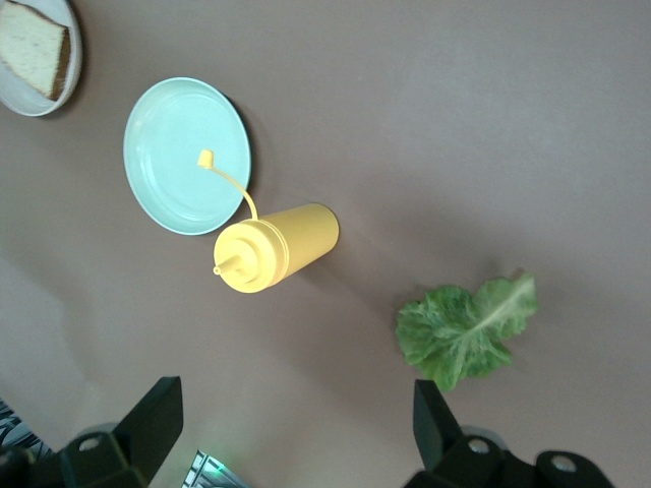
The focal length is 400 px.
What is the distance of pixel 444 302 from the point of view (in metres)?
0.443

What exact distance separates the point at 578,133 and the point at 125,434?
1.401 ft

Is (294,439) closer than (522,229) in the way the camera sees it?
No

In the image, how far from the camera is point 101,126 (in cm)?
57.6

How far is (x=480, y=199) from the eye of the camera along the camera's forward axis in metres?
0.414

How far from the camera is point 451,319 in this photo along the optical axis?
0.436 m

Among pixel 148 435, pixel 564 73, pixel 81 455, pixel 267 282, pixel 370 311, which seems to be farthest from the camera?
pixel 370 311

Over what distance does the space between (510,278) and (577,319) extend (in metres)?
0.078

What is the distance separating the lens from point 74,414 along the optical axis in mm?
736

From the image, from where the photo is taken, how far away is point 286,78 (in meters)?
0.462

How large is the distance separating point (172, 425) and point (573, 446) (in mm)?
464

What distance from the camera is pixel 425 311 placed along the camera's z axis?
1.453ft

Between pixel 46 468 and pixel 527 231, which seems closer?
pixel 46 468

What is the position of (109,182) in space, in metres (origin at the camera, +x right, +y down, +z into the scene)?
(-0.331, -0.096, 0.592)

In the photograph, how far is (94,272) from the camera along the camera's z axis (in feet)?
2.106

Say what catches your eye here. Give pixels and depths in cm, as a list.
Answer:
- lettuce (464, 329): 42.9 cm

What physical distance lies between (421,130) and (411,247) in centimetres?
12.9

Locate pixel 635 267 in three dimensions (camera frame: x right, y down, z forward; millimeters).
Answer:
(298, 21, 377)
